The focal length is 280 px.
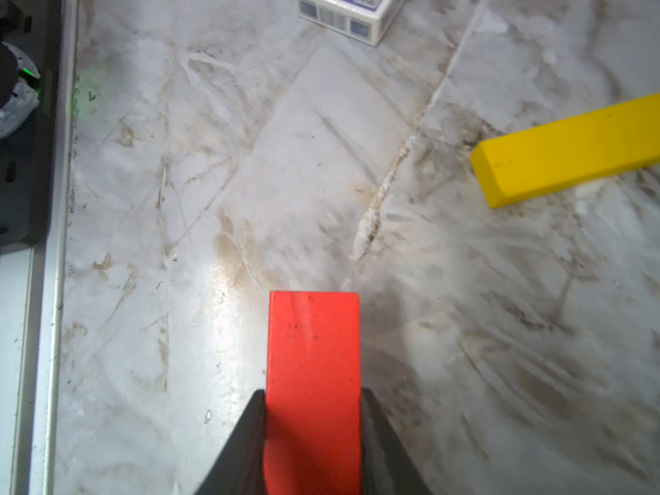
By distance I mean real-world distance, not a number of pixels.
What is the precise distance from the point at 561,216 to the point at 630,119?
5.1cm

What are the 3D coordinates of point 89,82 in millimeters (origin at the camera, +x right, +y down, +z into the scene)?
(-169, -108, 183)

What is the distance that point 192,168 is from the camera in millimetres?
163

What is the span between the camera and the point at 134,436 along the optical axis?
130mm

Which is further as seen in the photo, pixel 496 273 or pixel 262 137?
pixel 262 137

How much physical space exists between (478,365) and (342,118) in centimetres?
14.1

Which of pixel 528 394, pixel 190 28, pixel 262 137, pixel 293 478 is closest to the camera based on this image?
pixel 293 478

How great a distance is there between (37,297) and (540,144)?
0.916 feet

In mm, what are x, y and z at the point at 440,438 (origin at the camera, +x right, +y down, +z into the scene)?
(48, 79, 126)

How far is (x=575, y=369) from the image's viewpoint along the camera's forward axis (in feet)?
0.430

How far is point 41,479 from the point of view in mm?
127

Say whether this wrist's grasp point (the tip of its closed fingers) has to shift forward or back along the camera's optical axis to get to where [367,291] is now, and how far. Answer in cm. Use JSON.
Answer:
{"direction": "forward", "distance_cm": 4.7}

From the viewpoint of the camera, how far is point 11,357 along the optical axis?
14.1cm

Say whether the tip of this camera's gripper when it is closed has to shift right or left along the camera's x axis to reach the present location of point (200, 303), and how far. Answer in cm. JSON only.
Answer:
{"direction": "left", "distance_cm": 6.4}

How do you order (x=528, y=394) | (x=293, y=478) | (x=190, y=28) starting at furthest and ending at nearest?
(x=190, y=28), (x=528, y=394), (x=293, y=478)

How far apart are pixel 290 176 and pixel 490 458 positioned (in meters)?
0.157

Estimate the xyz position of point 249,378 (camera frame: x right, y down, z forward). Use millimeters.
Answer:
(-40, 60, 135)

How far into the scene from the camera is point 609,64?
167 millimetres

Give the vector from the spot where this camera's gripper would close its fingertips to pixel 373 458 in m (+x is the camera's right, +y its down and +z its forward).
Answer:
(0.016, 0.001, -0.022)

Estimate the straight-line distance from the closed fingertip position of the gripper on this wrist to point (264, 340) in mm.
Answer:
52

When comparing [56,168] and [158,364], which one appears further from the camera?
[56,168]

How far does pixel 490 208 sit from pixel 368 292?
7.6cm

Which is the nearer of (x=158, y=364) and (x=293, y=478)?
(x=293, y=478)

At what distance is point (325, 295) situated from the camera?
87 mm

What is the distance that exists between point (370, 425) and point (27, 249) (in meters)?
0.212

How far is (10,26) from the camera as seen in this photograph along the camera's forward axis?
180 millimetres

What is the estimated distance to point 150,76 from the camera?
0.595 feet
